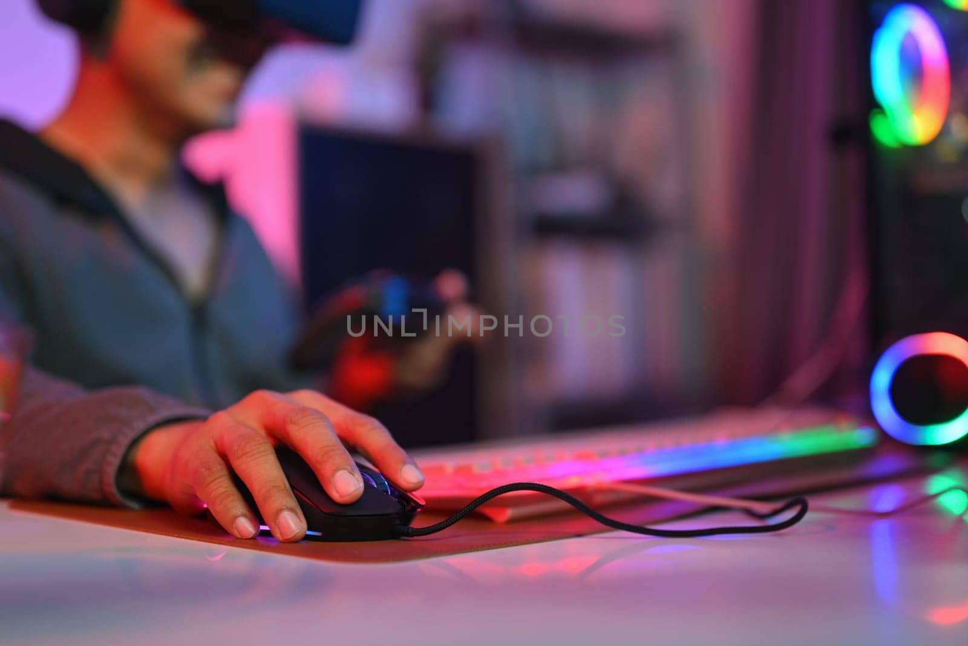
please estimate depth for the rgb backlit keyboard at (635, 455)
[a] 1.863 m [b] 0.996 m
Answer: b
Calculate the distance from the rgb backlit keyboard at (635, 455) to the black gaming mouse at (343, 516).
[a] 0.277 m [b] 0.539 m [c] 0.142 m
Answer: a
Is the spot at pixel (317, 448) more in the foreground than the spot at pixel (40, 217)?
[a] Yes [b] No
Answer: a
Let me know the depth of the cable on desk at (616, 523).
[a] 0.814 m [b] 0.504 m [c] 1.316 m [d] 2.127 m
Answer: a
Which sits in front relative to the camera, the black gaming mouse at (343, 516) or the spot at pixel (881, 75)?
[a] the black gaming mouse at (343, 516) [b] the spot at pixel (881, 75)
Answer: a
